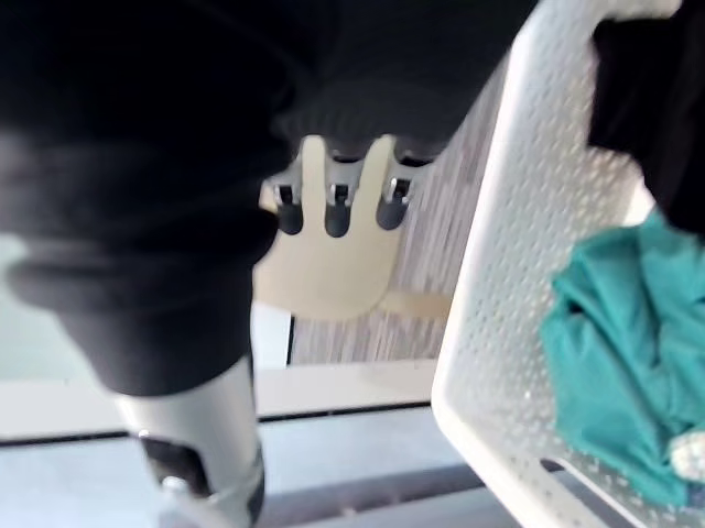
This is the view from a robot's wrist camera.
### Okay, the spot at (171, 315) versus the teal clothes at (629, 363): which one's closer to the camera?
The spot at (171, 315)

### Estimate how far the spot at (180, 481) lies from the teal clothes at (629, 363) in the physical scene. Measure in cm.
29.6 cm

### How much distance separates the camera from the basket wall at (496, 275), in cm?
29.0 cm

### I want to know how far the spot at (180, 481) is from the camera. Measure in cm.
8.1 cm

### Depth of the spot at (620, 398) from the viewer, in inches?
9.5 in

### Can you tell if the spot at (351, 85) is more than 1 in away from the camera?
Yes

